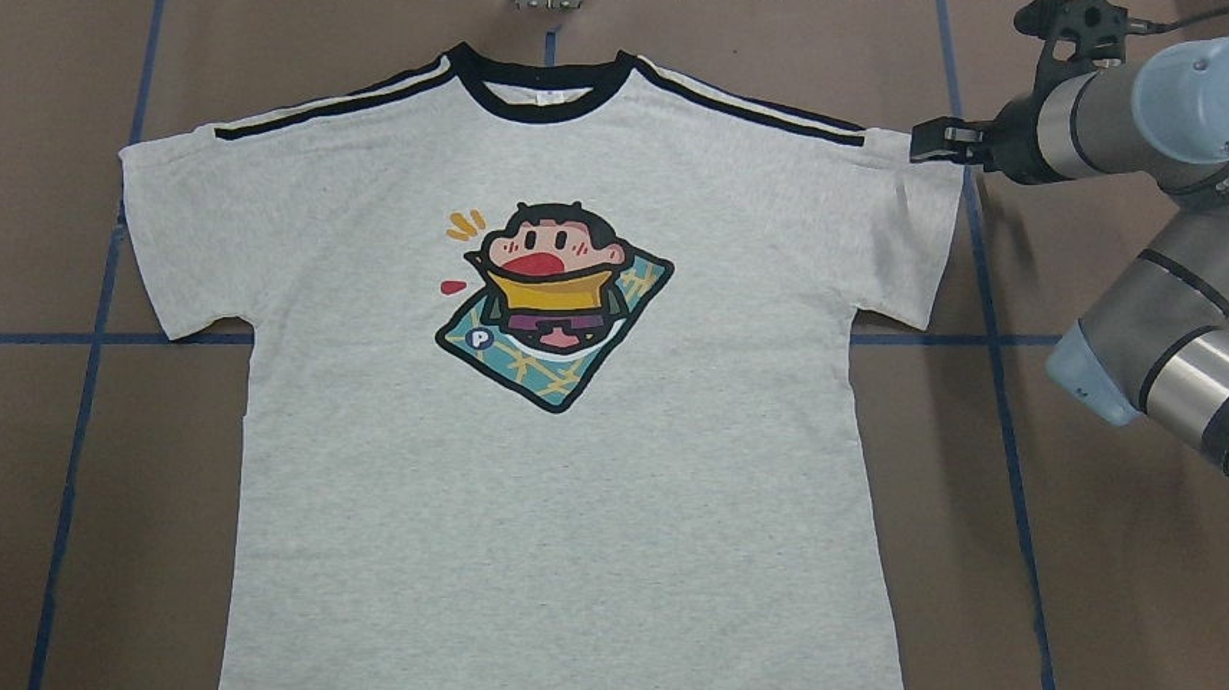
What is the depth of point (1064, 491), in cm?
85.6
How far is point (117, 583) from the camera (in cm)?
81.8
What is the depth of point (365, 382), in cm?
88.2
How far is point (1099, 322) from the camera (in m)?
0.727
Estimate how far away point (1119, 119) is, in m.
0.679
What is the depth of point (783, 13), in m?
1.030
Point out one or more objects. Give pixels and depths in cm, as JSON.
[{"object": "grey cartoon print t-shirt", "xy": [553, 487], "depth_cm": 84.7}]
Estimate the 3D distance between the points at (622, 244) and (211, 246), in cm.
38.0
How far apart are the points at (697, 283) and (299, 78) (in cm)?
44.7
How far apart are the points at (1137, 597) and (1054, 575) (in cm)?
6.9
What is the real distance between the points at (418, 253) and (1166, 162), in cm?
59.6
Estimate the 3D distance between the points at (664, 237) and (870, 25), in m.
0.340
